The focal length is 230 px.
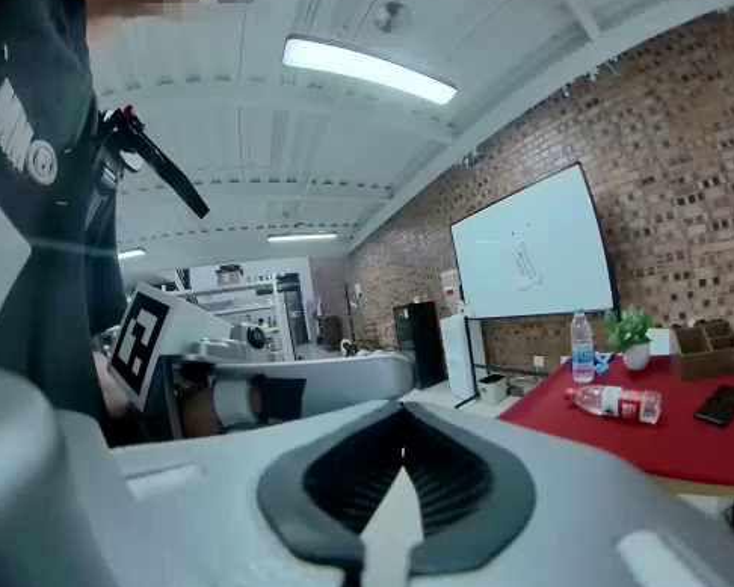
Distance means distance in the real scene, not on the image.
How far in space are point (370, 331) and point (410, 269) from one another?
1.813 meters

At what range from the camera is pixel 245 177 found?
8.783 feet

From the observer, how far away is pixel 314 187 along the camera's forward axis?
3.178 m

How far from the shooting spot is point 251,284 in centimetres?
416.1

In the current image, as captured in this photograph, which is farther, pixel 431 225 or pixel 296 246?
pixel 296 246

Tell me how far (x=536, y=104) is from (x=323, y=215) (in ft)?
12.309

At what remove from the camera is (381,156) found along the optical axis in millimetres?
2687

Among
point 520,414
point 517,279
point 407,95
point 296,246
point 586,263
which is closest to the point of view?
point 520,414

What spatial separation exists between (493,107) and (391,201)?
6.817ft

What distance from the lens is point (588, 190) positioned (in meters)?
0.877

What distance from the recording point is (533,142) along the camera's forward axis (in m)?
1.338

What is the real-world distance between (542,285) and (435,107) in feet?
6.668

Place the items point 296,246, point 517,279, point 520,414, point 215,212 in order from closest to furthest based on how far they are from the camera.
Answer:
1. point 520,414
2. point 517,279
3. point 215,212
4. point 296,246

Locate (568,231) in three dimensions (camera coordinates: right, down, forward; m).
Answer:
(1.214, -0.383, 1.036)

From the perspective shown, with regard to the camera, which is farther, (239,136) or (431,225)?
(431,225)

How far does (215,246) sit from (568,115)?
5884 mm

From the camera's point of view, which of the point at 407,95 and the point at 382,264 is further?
the point at 382,264

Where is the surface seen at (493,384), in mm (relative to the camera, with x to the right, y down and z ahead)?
(1125, 844, 1799)

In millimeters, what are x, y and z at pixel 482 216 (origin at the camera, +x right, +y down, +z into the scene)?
(926, -634, 1642)

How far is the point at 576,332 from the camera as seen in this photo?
1.625 ft

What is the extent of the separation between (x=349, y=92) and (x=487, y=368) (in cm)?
286.2

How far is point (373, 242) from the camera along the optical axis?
4.287 m

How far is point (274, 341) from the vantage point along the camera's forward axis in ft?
14.977
